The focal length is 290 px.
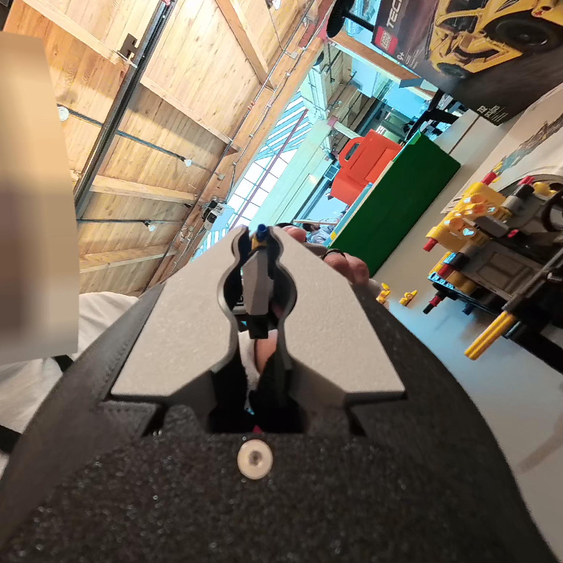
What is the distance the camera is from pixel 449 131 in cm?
96.5

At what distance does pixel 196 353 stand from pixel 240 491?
3.3 cm

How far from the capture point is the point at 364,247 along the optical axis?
581 mm

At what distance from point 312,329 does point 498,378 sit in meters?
0.141

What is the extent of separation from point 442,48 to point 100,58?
127.56 inches

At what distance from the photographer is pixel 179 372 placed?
0.068 meters

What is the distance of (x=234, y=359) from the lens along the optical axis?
0.075 metres

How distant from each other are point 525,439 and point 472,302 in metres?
0.090

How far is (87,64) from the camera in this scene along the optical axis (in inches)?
92.34

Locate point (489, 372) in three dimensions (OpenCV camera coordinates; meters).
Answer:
(0.115, 0.049, 0.176)

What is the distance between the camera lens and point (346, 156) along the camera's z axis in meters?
1.448

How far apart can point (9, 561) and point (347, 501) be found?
1.88 inches

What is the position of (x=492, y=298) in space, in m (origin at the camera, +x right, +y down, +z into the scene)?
(0.114, 0.008, 0.169)

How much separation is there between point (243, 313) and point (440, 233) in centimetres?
16.2

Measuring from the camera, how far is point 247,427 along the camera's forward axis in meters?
0.253

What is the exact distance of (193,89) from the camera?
3642mm

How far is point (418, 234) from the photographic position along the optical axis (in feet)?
1.631

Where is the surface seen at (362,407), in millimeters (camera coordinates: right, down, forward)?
(16, 26, 65)
